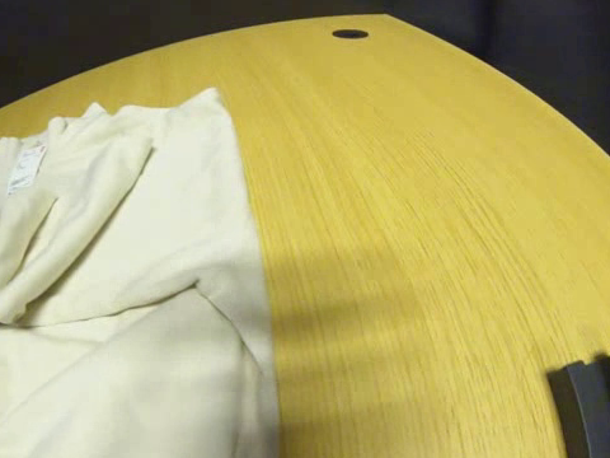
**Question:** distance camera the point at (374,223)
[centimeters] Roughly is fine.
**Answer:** 27 centimeters

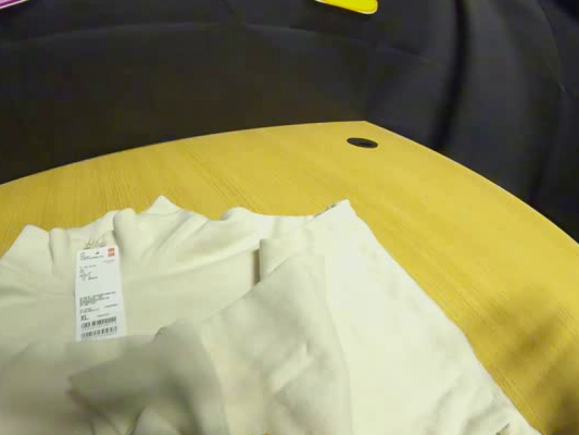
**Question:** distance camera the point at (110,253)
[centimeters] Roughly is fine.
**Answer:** 25 centimeters

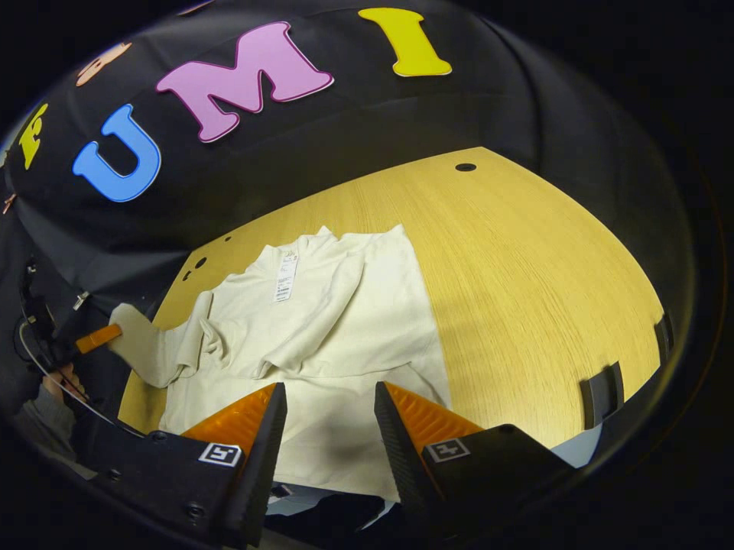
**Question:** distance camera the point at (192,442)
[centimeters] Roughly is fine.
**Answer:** 5 centimeters

